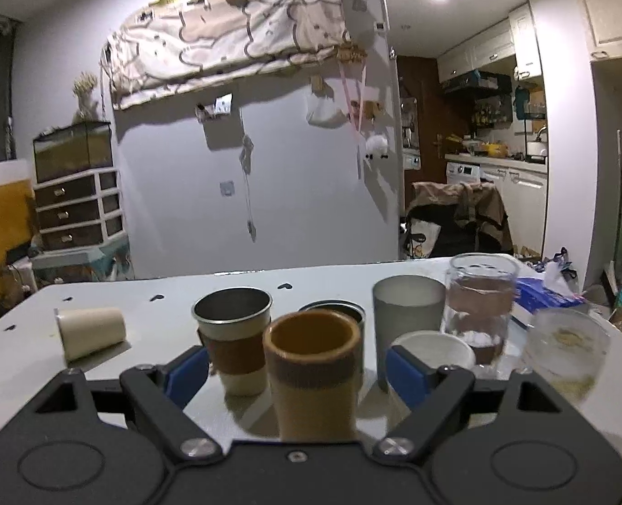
Prompt: How far away does point (221,246) sit from the point where this was shot (metres)? Return JSON.
Response: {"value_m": 1.314}

Prompt: What's the distance to point (214,102) from the camera position (metres)? Return JSON.
Response: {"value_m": 1.136}

Prompt: Can you tell how much farther the camera is from point (390,63) than from point (192,324) (metres)? Return JSON.
Response: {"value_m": 0.615}

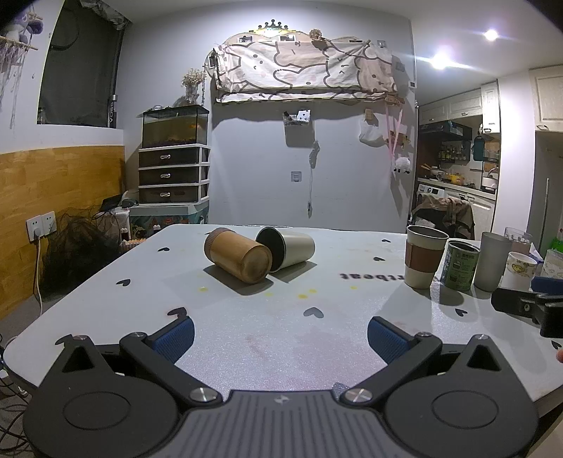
Prompt: How far away does point (369,296) sit from the point where this was shot (metres)? Return JSON.
Response: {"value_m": 0.411}

Prompt: What's the distance to point (224,208) from the camera position (metres)? Return JSON.
Response: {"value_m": 1.395}

Prompt: Can you tell how much farther the camera is from point (301,196) than from point (359,413) (metres)? Return JSON.
Response: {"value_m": 1.305}

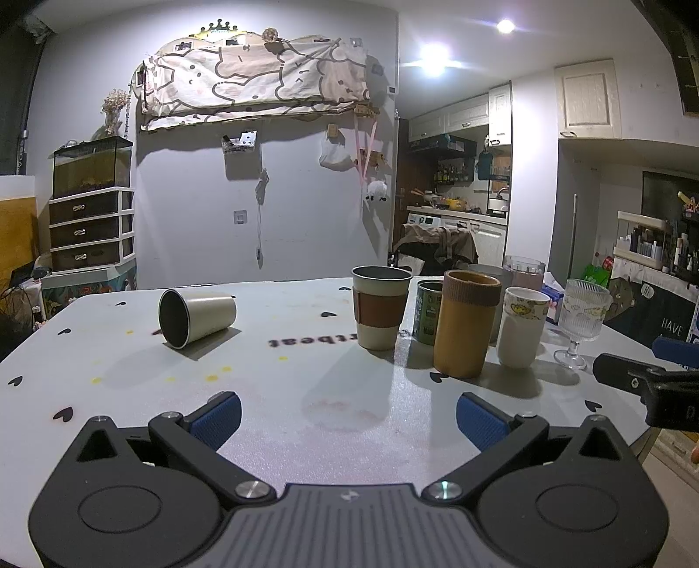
Prompt: How far away does point (413,470) sit from the point where this was shot (metres)? Return JSON.
Response: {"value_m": 0.240}

Prompt: What's the distance to point (99,271) from the camera position (metres)? Return JSON.
Response: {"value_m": 0.862}

Prompt: Can you tell how much farther the camera is from point (603,209) than from point (330,530) (metres)? Return JSON.
Response: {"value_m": 1.588}

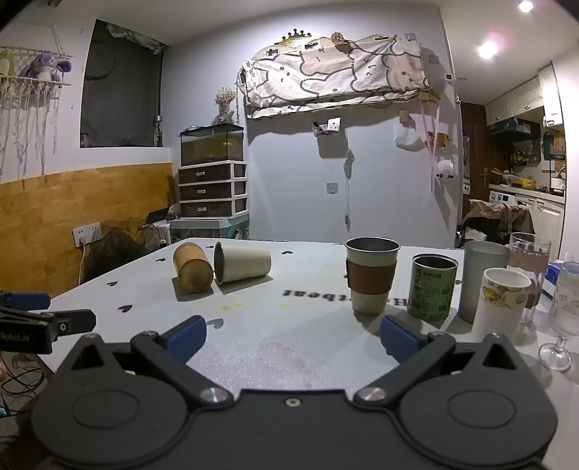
Prompt: How far away does point (129,120) sit from the point where this was shot (metres)? Return JSON.
Response: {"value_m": 1.241}

Prompt: What's the distance to point (142,314) from the camera position (metres)? Return JSON.
Response: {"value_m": 0.391}

Prompt: Can you tell how much farther the camera is from point (207,29) than from point (518,337) (metres)? Return JSON.
Response: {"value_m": 0.940}

